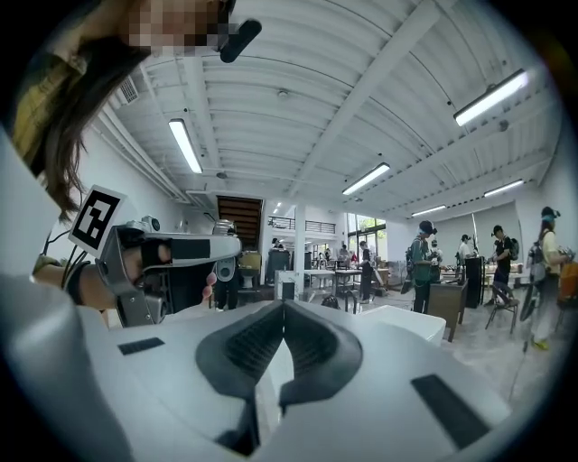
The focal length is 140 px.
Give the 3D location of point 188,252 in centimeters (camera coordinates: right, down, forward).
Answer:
(-9.5, 1.8, 11.7)

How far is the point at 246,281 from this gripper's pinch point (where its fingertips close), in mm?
3293

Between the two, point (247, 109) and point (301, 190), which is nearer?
point (247, 109)

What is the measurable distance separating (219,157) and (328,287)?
4040 mm

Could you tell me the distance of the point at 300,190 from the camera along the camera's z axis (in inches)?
136.80

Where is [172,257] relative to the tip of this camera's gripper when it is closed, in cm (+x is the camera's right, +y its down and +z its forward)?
(-10.0, -3.1, 0.0)

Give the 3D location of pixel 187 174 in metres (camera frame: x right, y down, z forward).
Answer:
(-2.268, -1.384, 2.618)

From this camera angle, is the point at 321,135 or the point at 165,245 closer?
the point at 165,245

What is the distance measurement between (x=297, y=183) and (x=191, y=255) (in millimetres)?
2964

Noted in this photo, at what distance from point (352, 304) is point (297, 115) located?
12.578 feet

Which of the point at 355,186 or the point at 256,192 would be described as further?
the point at 256,192

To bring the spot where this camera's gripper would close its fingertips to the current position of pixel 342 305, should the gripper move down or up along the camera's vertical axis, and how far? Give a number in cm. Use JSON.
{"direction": "down", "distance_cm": 163.8}

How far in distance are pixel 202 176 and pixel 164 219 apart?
151.5 cm

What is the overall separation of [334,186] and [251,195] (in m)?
2.047

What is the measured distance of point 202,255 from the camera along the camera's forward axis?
0.418 feet

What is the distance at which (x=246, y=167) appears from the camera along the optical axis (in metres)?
2.545

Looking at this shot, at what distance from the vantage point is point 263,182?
314.9 centimetres

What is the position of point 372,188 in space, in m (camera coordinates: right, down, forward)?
(2.139, -1.134, 2.928)

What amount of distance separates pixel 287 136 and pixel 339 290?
3.814 m

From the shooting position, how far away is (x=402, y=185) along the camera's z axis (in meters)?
2.576

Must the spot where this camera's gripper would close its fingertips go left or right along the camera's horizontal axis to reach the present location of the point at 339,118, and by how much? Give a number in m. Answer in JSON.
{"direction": "right", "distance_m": 0.666}

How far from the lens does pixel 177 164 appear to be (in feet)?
7.279

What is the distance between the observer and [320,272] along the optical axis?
129.14 inches

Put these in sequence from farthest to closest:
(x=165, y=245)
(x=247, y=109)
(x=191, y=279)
(x=247, y=109) → (x=191, y=279) → (x=165, y=245)

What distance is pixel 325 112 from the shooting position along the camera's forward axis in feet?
4.376

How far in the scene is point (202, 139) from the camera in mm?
1699

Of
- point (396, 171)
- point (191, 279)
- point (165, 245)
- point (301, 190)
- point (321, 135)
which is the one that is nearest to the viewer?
point (165, 245)
